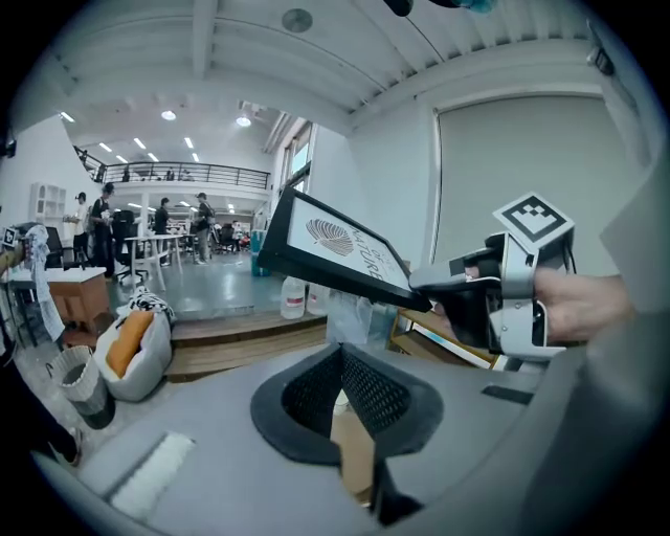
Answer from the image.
Q1. Who's closer to the camera, the spot at pixel x=232, y=319 or the spot at pixel x=229, y=254?
A1. spot at pixel x=232, y=319

Q2. Where along the depth axis is the spot at pixel x=215, y=282, counting from the camera (cm)? Leave out the unit.
A2. 231

Q3. Seen from the camera, which is farther off, the spot at pixel x=294, y=284 or the spot at pixel x=417, y=335?
A3. spot at pixel x=294, y=284

Q4. Quick one: depth of the spot at pixel x=263, y=308 (cm)? Leave out the unit.
A4. 174

Q5. How much distance separates the camera from the spot at pixel x=309, y=334 (cm)? Leave out the unit.
A5. 159

Q6. How far does the spot at pixel x=294, y=284 sit from the spot at pixel x=215, y=282 (cm)? Leave out the unit.
A6. 176

